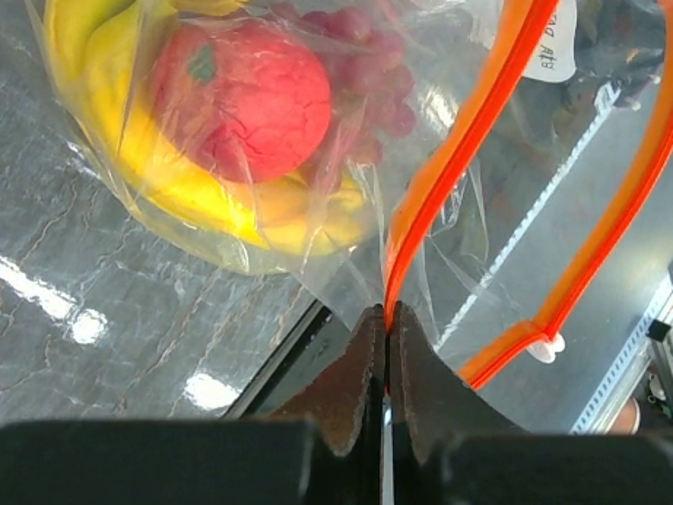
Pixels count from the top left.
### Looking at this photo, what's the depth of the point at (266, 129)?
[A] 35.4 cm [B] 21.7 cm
[B]

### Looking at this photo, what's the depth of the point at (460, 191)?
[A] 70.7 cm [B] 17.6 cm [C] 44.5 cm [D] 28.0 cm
[C]

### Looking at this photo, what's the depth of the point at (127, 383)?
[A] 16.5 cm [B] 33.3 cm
[B]

